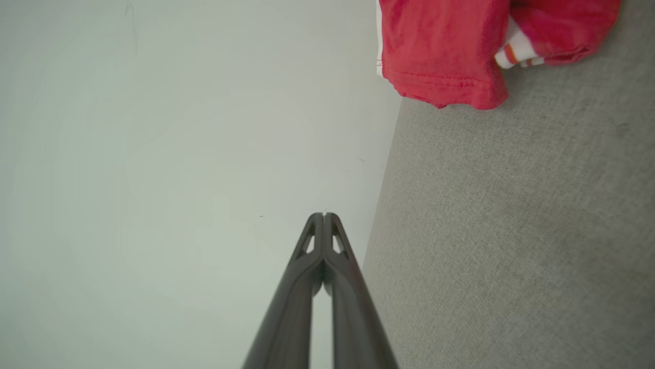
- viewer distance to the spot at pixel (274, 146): 60.2 cm.
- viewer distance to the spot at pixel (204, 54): 51.4 cm.
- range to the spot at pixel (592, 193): 10.5 cm.
